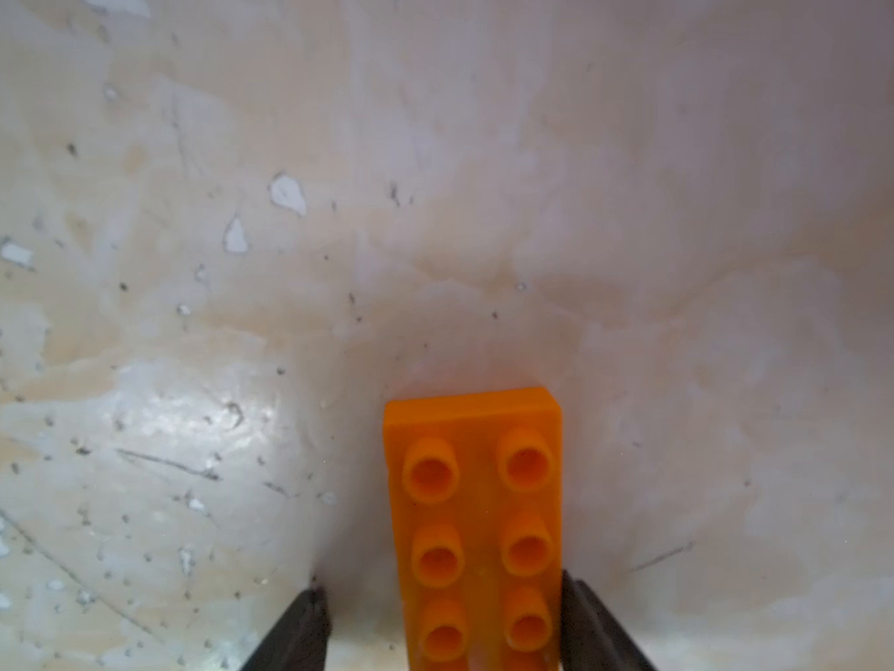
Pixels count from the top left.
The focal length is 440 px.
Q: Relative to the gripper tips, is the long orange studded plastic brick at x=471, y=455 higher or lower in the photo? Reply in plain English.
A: In the photo, the long orange studded plastic brick at x=471, y=455 appears higher than the gripper tips.
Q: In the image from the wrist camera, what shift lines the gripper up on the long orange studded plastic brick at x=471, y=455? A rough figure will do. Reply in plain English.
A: The lateral and vertical move bringing the gripper in line with the long orange studded plastic brick at x=471, y=455 is 0 centimeters to the right and 4 centimeters up.
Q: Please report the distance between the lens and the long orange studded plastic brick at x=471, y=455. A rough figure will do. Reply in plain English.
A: Looking through the camera, the long orange studded plastic brick at x=471, y=455 is about 8 centimeters away.
